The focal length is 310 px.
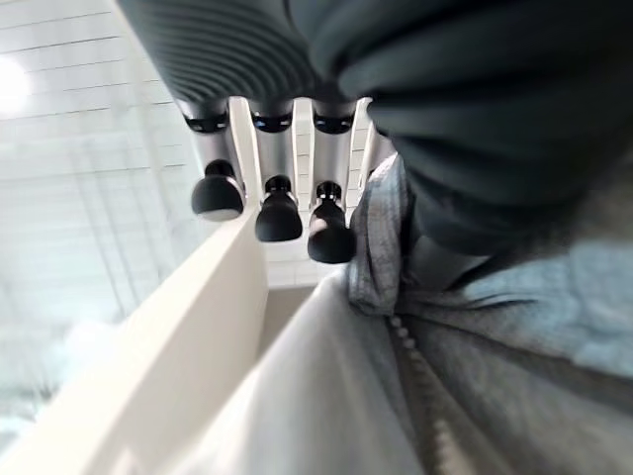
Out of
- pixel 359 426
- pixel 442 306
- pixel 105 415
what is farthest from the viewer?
pixel 105 415

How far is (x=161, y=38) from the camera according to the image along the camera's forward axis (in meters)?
0.061

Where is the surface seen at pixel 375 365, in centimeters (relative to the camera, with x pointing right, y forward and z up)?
(1.2, 7.3, -2.6)

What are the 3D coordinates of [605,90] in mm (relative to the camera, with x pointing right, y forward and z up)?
(36, 39, 21)

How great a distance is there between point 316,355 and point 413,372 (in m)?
0.027

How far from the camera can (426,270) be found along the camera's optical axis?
7.7cm

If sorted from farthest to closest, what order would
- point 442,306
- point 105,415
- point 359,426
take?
point 105,415 → point 442,306 → point 359,426

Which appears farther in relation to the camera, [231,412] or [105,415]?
[105,415]

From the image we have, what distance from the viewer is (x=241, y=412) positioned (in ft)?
0.201

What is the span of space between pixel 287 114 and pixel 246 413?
0.334 ft

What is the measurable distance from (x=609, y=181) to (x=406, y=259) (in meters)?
0.043

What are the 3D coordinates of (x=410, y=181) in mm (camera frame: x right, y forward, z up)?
(18, 62, 15)

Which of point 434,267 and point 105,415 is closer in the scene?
point 434,267

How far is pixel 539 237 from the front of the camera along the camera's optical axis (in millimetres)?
60

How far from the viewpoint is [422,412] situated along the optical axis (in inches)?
2.54

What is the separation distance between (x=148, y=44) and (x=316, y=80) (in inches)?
1.38

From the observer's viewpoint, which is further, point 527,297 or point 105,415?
point 105,415

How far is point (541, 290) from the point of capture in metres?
0.061

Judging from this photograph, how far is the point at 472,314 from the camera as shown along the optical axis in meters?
0.073

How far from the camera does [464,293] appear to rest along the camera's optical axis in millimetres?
74

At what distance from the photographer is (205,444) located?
3.22 inches

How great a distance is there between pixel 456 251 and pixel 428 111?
3.2 centimetres

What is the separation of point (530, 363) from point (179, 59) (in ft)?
0.317
